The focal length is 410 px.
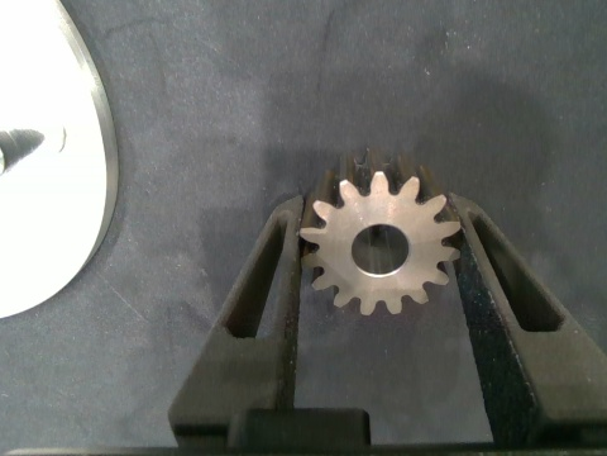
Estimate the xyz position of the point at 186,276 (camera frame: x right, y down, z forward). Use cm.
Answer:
(-3.9, 1.7, 14.4)

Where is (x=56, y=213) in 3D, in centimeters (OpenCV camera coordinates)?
(-7.4, -0.4, 13.0)

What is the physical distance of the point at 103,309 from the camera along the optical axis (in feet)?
0.505

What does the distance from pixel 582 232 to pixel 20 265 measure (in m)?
0.180

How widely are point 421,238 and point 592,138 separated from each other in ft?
0.198

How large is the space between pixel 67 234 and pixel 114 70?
53 millimetres

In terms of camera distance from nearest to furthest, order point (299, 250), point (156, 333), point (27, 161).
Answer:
1. point (299, 250)
2. point (27, 161)
3. point (156, 333)

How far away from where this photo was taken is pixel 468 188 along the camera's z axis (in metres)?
0.120

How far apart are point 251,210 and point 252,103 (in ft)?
0.108

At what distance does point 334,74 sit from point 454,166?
4.4 centimetres

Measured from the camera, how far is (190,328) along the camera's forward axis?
154 millimetres

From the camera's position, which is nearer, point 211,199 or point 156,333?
point 211,199

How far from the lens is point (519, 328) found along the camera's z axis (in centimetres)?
7.2

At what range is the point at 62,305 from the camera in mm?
155

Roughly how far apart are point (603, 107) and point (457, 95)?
0.135 feet

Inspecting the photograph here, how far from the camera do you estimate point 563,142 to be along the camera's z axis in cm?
11.2

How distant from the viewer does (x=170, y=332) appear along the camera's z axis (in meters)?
0.156

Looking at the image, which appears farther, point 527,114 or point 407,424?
point 407,424

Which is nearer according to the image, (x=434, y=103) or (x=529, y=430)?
(x=529, y=430)

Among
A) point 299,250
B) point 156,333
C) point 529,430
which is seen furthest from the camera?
point 156,333

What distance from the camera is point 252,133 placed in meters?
0.120

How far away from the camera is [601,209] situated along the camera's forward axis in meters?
0.119

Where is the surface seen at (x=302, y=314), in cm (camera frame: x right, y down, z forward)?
(0.0, 3.1, 14.7)
